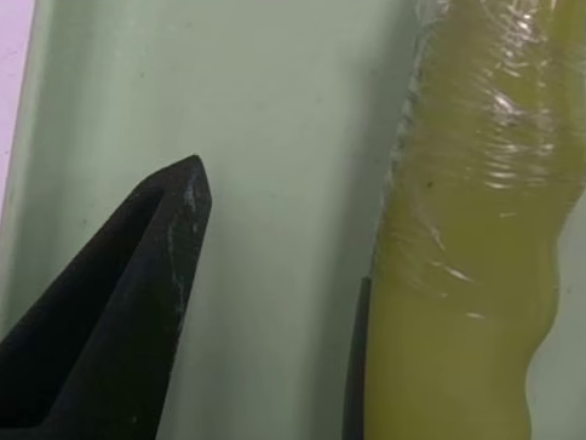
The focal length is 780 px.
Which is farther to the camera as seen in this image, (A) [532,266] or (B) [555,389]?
(B) [555,389]

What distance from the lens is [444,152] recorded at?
0.103 m

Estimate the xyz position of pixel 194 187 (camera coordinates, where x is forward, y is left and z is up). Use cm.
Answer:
(12.0, 1.4, 0.5)

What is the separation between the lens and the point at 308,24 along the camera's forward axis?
13.5 centimetres

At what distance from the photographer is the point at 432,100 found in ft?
0.343

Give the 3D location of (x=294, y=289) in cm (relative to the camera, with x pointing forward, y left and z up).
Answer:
(13.9, -0.1, -1.2)

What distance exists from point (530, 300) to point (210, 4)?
0.075m

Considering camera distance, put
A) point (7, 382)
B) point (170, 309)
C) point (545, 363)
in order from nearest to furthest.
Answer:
1. point (7, 382)
2. point (170, 309)
3. point (545, 363)

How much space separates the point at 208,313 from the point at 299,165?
0.031 metres

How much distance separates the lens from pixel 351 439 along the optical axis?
4.67 inches

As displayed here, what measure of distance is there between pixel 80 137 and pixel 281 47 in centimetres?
3.8

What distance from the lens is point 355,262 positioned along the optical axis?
136mm

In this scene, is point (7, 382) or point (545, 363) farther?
point (545, 363)

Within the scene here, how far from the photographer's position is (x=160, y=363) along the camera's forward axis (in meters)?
0.107

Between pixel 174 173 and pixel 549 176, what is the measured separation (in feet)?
0.177

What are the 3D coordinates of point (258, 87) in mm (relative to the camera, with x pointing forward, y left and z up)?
(137, 5, 23)

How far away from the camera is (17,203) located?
14.1cm

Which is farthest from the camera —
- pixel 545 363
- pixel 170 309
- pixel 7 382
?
pixel 545 363

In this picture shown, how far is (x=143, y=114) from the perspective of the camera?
14.2 centimetres

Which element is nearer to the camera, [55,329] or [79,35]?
[55,329]

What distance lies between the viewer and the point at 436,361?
105 millimetres

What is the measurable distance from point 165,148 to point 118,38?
0.020 metres

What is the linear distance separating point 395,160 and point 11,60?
0.076m
